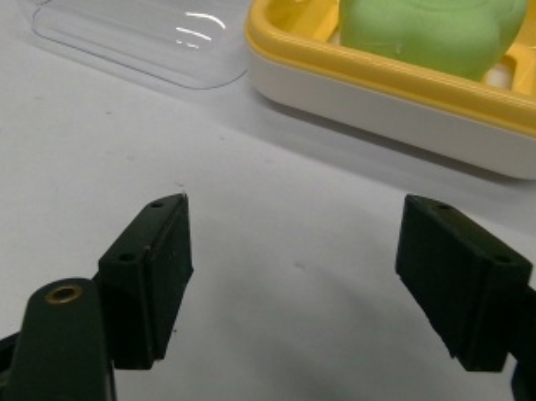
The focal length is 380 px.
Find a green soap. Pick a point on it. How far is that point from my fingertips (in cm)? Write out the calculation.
Where the fingertips would meet: pixel (291, 236), depth ≈ 11.2 cm
Green soap: pixel (450, 37), depth ≈ 11.8 cm
Ahead = object depth - fingertip depth = 11.8 - 11.2 = 0.6 cm
Right of the fingertips ≈ 5.1 cm
Down from the fingertips ≈ -6.3 cm
Total distance = sqrt(ahead^2 + right^2 + down^2) = sqrt(0.6^2 + 5.1^2 + (-6.3)^2) = 8.1 cm
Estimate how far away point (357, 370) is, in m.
0.108
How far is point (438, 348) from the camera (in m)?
0.110
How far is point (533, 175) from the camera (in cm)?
12.8
